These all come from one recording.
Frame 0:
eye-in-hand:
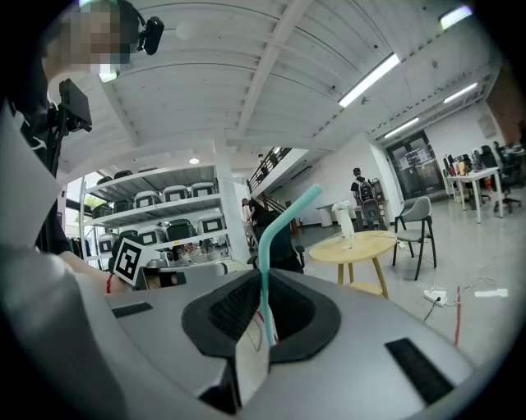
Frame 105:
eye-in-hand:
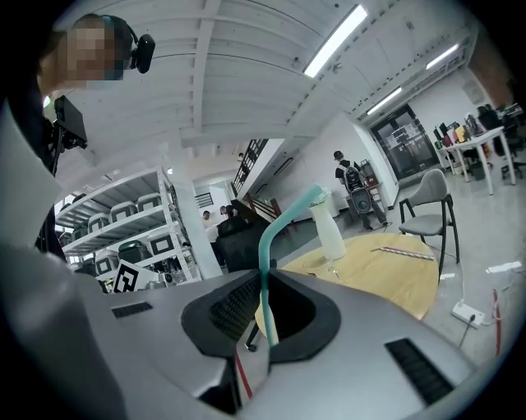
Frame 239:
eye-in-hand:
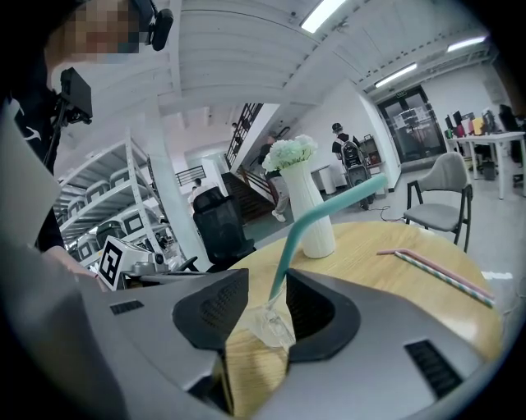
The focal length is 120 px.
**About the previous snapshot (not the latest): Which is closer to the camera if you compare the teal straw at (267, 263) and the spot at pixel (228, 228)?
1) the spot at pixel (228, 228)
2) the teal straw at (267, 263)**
2)

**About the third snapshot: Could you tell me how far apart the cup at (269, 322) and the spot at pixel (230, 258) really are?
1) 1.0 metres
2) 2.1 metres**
1)

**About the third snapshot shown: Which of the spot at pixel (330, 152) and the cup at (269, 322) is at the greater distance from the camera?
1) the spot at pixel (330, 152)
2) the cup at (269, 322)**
1)

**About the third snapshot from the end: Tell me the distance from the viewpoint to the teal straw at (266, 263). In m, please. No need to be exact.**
0.1 metres.

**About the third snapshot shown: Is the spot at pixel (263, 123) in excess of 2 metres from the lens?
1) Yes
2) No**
1)

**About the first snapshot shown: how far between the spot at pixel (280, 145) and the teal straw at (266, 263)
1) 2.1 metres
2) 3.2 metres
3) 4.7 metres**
2)

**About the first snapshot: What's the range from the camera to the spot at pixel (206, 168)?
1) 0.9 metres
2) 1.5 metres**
2)

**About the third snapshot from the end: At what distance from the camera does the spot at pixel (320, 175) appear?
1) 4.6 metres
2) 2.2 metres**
1)

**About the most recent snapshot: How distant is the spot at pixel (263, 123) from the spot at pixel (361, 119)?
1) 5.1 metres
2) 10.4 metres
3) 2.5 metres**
3)

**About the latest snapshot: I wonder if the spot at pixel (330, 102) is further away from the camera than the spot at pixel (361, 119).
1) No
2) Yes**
2)

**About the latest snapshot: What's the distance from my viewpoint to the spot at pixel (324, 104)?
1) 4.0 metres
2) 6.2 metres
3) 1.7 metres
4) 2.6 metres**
4)

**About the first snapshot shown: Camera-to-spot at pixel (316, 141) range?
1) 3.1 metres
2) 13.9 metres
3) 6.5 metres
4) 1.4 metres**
1)

